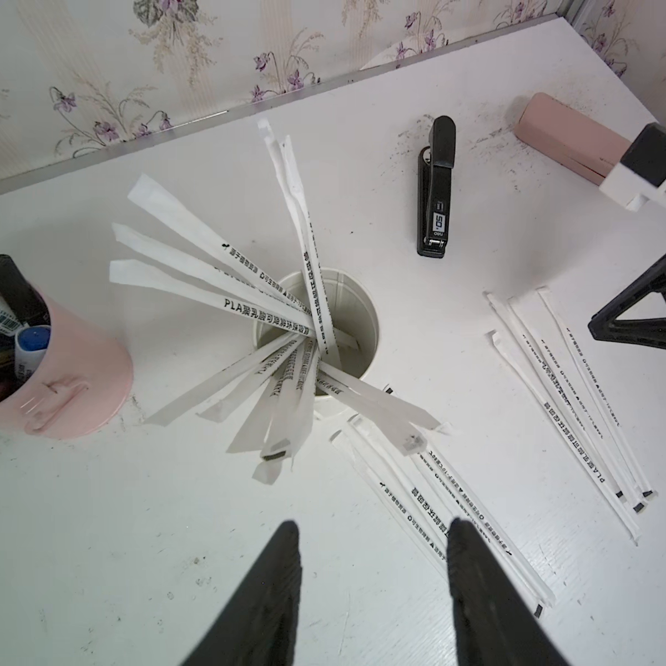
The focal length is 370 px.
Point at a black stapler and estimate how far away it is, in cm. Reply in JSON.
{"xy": [436, 156], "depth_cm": 42.6}
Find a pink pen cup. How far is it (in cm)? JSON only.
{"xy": [74, 394], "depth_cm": 26.8}
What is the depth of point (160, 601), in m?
0.296
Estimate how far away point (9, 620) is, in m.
0.278
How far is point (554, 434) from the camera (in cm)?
39.5
